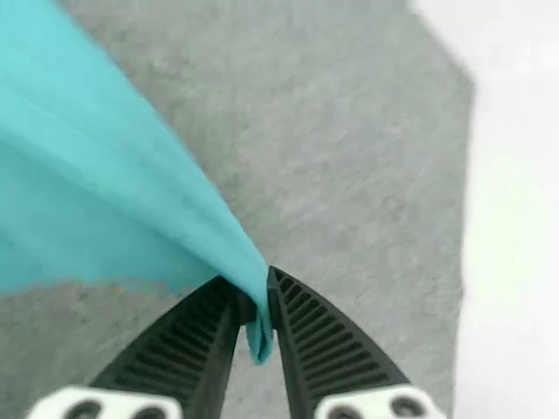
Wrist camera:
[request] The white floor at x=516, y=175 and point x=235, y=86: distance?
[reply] roughly 39.5 centimetres
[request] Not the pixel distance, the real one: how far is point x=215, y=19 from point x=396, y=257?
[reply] I get 27.0 centimetres.
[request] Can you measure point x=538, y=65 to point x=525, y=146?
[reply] Best guess: 10.3 centimetres.
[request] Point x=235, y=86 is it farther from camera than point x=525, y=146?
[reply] Nope.
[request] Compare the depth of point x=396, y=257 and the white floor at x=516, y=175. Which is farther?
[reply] The white floor at x=516, y=175 is deeper.
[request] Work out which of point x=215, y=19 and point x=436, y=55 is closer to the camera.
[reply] That's point x=215, y=19.
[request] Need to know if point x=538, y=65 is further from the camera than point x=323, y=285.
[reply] Yep.
